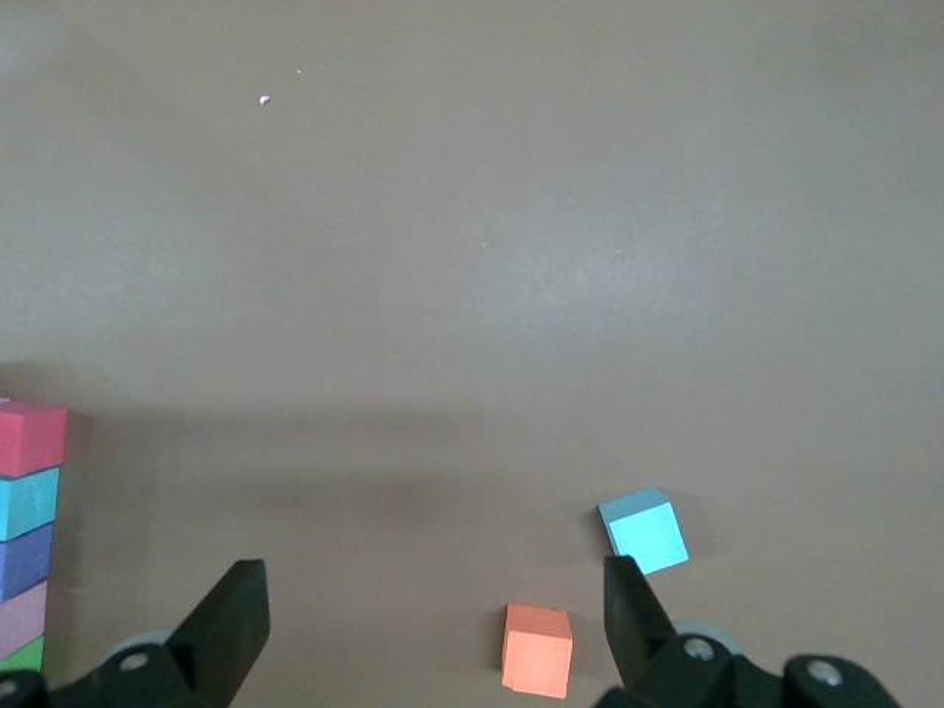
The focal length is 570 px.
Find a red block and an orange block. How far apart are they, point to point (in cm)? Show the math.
Red block: pixel (31, 428), depth: about 56.2 cm
Orange block: pixel (539, 640), depth: about 54.7 cm
Difference across the image: about 54.2 cm
Depth difference = 56.2 - 54.7 = 1.5 cm
Distance = sqrt(difference across the image^2 + depth difference^2) = sqrt(54.2^2 + 1.5^2) = 54.2 cm
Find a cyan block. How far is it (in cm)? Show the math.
Position in the image: (640, 519)
Opposite edges: (631, 495), (657, 570)
Size in pixels = sqrt((657 - 631)^2 + (570 - 495)^2) = 79 px
Actual size: about 7.4 cm
Distance from the camera = focal length * actual size / size in pixels = 570 * 7.4 / 79 = 53.4 cm
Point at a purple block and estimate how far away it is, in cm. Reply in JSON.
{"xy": [24, 556], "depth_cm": 57.9}
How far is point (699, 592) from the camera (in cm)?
59.2
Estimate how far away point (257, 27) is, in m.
0.582
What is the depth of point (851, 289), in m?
0.573
